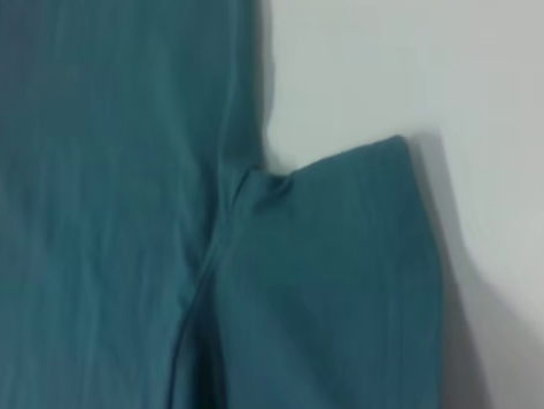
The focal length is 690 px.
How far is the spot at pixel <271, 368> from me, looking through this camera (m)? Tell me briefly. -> Estimated at 0.273 m.
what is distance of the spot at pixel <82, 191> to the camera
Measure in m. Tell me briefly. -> 0.376 m from the camera.
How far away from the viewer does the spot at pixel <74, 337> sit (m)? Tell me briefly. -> Its depth is about 0.343 m.
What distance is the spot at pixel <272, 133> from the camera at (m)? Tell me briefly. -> Its depth is about 0.314 m.
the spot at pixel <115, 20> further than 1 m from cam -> no
